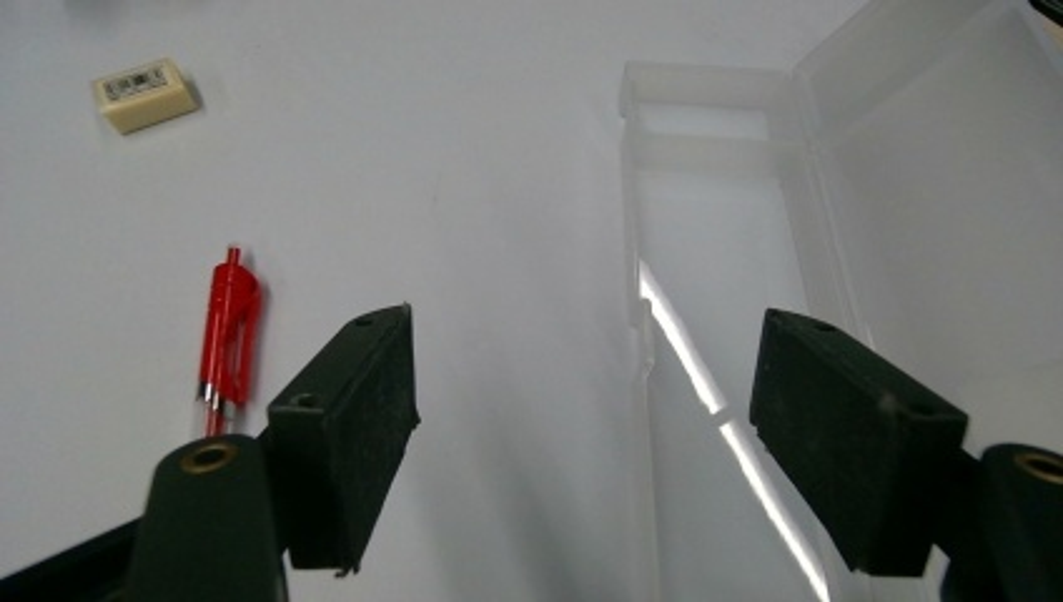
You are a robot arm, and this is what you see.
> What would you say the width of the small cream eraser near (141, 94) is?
2.4 cm
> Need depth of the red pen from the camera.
18.4 cm
